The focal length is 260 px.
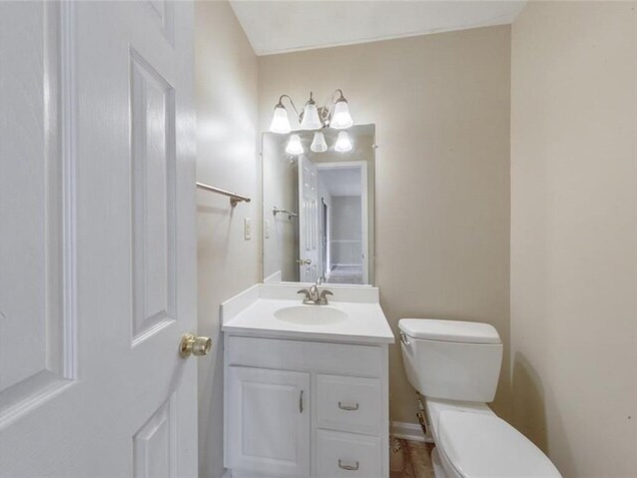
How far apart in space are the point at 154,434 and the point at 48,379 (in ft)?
0.92

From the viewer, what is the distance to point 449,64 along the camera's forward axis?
1484 mm

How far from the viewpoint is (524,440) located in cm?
101

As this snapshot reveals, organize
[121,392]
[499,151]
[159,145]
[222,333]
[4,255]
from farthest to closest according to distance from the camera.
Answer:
[499,151] → [222,333] → [159,145] → [121,392] → [4,255]

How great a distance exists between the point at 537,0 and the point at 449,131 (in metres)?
0.64

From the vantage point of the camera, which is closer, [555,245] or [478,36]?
[555,245]

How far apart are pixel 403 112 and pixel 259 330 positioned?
4.65ft

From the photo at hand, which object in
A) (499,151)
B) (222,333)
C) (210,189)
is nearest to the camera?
(210,189)

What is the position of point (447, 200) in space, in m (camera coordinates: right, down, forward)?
(0.73, -0.22, 1.50)

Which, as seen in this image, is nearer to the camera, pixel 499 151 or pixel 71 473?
pixel 71 473

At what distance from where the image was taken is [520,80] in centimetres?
135

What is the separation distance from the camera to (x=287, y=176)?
1.67 m

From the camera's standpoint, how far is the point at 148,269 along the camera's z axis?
1.63 ft

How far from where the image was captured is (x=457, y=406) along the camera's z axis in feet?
4.11

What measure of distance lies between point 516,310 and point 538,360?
0.26 metres

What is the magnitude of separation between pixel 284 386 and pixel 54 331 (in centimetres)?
99

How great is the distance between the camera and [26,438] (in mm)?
285

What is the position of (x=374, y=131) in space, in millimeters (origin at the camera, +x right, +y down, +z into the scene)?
(330, -639, 1560)

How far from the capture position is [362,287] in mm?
1564

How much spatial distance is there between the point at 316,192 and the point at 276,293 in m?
0.68

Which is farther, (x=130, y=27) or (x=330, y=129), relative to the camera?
(x=330, y=129)

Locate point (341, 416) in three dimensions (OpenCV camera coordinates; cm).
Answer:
(9, 75, 110)

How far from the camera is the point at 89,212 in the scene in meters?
0.36
